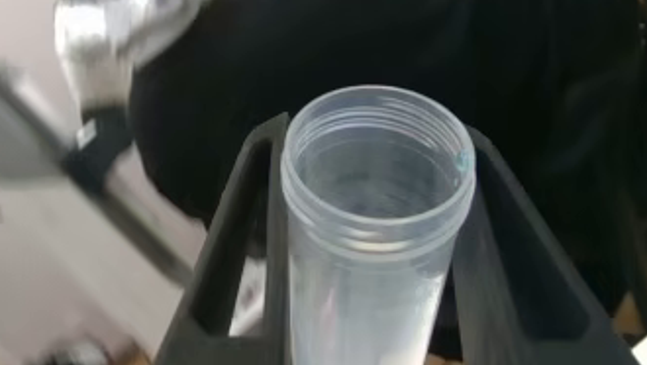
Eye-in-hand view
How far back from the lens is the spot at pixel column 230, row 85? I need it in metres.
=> 0.657 m.
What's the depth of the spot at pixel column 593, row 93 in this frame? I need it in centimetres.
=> 67.6 cm.
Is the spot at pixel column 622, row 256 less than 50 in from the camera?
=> Yep.
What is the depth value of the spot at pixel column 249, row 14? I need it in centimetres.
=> 64.3 cm.
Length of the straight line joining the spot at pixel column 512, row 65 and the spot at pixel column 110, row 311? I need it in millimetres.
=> 1548 mm.
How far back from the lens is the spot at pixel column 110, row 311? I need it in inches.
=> 73.2 in.
